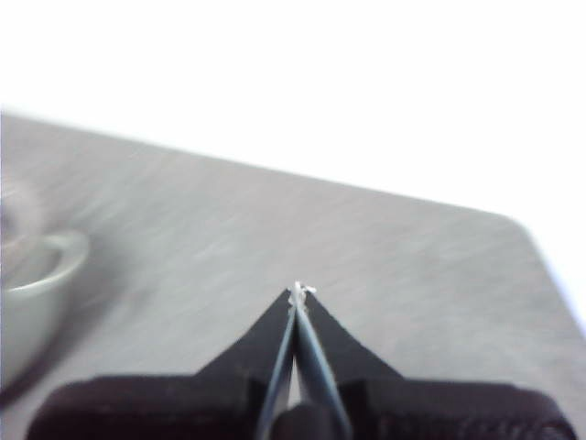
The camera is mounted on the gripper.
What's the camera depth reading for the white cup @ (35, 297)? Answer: about 0.362 m
